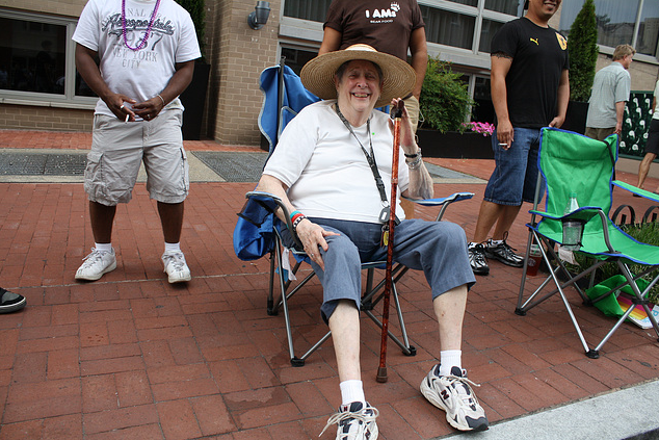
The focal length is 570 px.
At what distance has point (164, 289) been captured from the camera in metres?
3.53

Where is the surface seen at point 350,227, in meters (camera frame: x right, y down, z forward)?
(0.11, 0.04, 2.82)

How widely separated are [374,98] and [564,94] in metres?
2.40

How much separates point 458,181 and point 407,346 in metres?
5.77

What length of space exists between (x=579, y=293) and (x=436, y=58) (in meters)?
8.14

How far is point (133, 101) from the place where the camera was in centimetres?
340

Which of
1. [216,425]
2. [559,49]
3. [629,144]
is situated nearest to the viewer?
[216,425]

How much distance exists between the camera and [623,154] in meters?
12.1

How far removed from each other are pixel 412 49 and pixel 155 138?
1.99 meters

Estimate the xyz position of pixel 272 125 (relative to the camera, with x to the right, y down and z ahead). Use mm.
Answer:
(-321, -536, 3237)

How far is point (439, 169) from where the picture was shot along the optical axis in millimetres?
9450

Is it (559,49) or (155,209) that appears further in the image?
(155,209)

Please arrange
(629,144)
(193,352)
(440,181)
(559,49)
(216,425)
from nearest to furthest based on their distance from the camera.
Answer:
(216,425)
(193,352)
(559,49)
(440,181)
(629,144)

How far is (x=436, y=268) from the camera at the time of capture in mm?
2634

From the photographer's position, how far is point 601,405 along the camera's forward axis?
2.64 meters

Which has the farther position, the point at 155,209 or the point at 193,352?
the point at 155,209

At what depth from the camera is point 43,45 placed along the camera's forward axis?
920cm

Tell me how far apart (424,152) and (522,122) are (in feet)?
20.4

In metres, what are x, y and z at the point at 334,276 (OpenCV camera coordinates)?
(0.02, 0.23, 2.38)

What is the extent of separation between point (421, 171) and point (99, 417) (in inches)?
77.8

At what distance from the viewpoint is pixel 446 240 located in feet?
8.58

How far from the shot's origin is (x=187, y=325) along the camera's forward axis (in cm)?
308

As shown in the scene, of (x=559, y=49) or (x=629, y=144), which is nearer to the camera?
(x=559, y=49)
